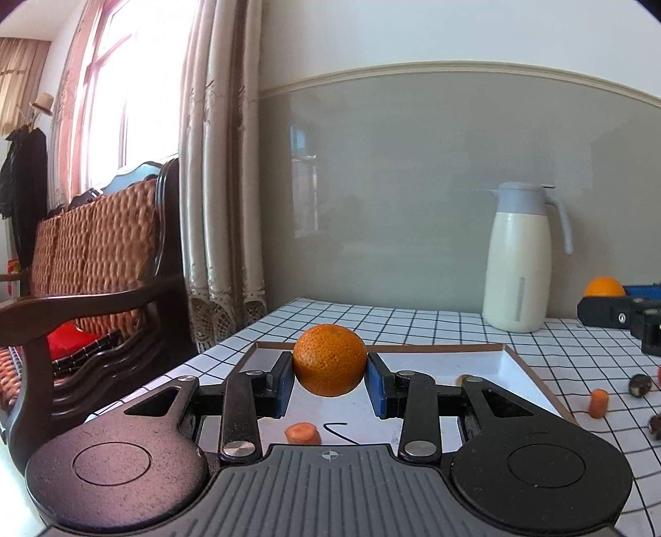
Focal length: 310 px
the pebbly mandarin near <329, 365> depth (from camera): 13.2 centimetres
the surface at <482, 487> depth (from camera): 4.5 centimetres
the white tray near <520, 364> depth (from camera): 30.6 centimetres
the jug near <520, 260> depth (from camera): 46.1 centimetres
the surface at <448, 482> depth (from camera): 5.0 centimetres
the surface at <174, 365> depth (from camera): 74.0 centimetres
